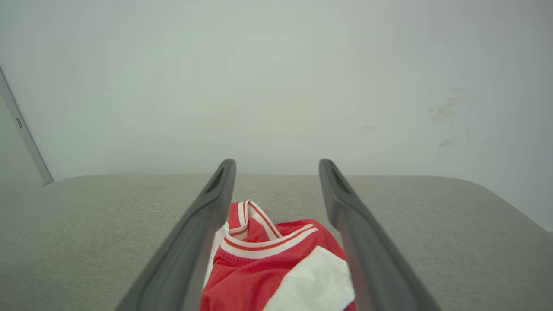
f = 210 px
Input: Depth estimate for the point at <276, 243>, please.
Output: About 242mm.
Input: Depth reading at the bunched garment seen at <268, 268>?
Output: I'd say 208mm.
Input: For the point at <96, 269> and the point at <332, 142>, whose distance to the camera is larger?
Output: The point at <332, 142> is the farther one.
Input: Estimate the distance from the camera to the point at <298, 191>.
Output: Around 416mm.
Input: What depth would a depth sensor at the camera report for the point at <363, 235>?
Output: Maybe 68mm.
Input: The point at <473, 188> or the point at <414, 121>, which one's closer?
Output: I'd say the point at <473, 188>.
